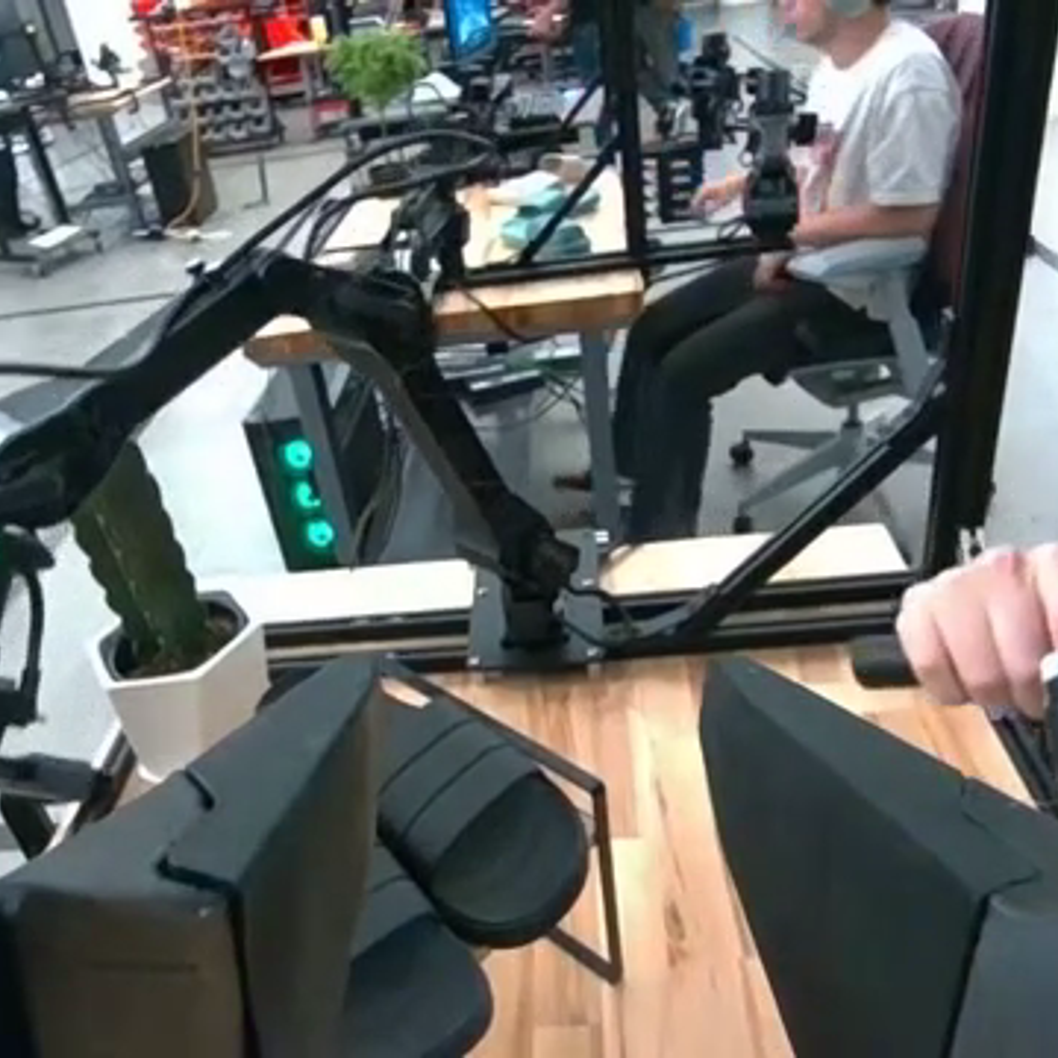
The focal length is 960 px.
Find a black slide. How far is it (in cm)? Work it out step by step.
Position in the image: (477, 821)
Edges: (405, 865), (535, 764)
Span in the image = √((535 - 405)² + (865 - 764)²) = 165 px
Physical span ≈ 9.0 cm
Distance = focal length × physical span / span in the image = 960 × 9.0 / 165 = 52.4 cm
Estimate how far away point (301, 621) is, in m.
0.986
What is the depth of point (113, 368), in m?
0.519
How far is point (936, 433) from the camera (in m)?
0.754
